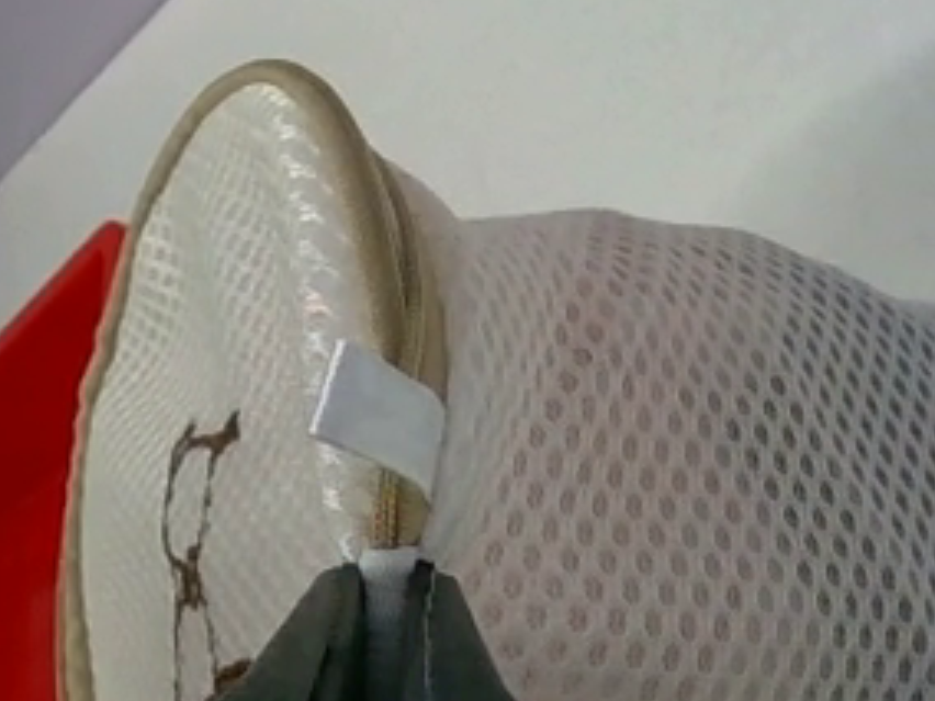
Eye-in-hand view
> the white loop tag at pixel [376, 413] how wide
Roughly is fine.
10 millimetres
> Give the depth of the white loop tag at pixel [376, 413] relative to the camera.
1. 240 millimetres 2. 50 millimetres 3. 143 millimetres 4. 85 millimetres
3
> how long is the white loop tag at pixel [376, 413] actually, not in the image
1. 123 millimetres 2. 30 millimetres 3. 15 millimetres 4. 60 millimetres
3
